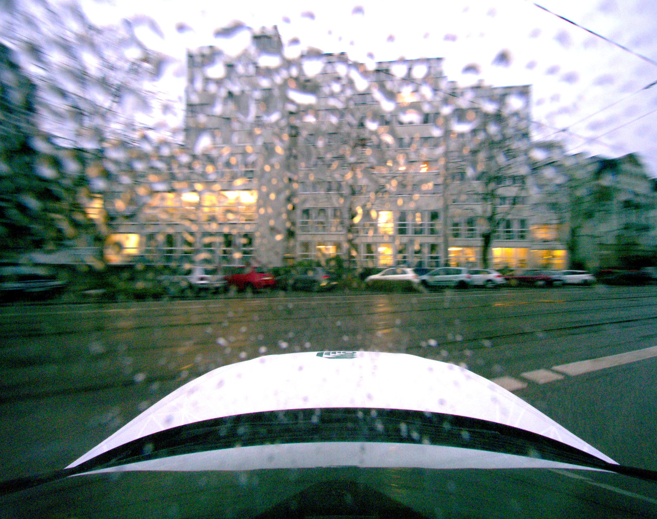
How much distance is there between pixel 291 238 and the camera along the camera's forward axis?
32.7 m

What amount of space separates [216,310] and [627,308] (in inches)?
578

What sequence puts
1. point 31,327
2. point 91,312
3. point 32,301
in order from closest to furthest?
1. point 31,327
2. point 91,312
3. point 32,301

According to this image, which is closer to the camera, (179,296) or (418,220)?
(179,296)

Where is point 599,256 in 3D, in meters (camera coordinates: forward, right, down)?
(37.19, 40.33, -0.18)

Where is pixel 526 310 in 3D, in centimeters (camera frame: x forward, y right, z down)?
(844, 663, 177)

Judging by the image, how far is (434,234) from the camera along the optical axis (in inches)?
1103

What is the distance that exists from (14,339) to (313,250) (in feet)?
77.3

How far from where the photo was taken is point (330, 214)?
27.4m

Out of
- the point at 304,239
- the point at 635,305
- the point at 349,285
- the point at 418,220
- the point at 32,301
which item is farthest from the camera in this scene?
the point at 418,220

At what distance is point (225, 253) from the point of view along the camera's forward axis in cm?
2578

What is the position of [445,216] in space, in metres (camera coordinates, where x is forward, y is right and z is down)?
(27.80, 12.67, -4.66)

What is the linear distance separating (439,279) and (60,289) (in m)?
20.8

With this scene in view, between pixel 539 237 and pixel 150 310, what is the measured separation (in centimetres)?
4529

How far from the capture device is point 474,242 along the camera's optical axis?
31.1 meters

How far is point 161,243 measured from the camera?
864 inches

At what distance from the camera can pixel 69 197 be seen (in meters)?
15.2

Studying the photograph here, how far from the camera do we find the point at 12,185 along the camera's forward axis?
1304 centimetres

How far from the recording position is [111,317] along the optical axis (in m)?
6.43

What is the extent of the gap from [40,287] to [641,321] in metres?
20.3

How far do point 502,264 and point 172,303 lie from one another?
120 feet

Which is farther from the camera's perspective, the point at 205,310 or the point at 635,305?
the point at 635,305

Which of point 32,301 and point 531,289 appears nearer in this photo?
point 32,301
